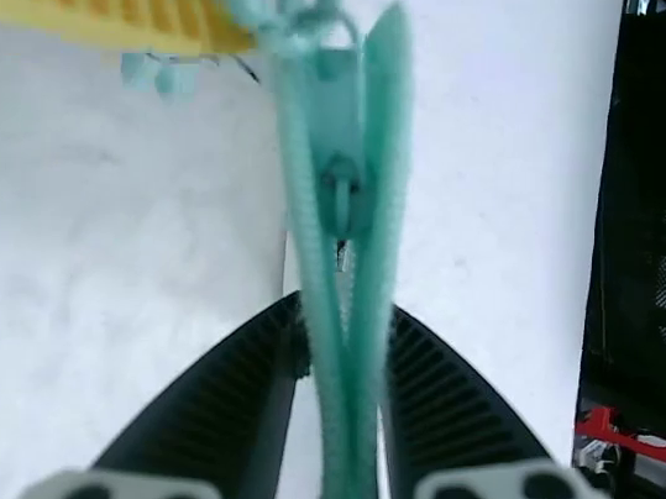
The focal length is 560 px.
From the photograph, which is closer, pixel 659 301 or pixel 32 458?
pixel 32 458

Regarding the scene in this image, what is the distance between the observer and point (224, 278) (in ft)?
0.864

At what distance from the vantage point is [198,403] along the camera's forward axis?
0.332 ft

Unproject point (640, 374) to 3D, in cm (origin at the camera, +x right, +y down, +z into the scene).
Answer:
(30.9, 12.6, 54.3)

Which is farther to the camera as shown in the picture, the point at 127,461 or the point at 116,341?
the point at 116,341

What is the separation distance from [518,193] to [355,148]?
0.297m

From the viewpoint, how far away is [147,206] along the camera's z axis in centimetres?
23.9

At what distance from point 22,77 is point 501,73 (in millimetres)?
269

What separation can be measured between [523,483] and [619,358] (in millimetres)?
557

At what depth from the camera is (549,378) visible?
435mm

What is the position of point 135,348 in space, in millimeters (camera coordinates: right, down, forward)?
(-84, 43, 245)

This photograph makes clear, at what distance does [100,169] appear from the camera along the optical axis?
0.226 meters

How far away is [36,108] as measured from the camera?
211 millimetres

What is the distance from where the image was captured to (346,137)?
0.113m

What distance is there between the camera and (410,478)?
86mm

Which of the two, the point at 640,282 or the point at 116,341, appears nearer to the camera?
the point at 116,341

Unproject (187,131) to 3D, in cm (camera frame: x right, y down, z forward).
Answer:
(-6.2, -5.1, 24.4)

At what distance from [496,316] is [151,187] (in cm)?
25.1

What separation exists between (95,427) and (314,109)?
0.189 m

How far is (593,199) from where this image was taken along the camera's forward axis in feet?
1.438

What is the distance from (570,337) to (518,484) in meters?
0.408

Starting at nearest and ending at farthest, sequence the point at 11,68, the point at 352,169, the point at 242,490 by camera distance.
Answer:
the point at 242,490, the point at 352,169, the point at 11,68

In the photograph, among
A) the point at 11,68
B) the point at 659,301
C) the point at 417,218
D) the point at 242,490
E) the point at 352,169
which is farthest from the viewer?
the point at 659,301
